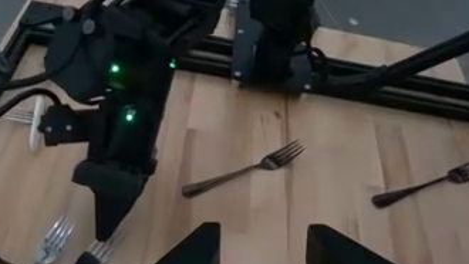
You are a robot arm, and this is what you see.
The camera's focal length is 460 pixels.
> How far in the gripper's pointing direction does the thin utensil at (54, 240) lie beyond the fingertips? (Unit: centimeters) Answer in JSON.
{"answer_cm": 34.1}
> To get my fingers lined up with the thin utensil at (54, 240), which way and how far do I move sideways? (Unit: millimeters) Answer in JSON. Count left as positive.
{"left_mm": 201}
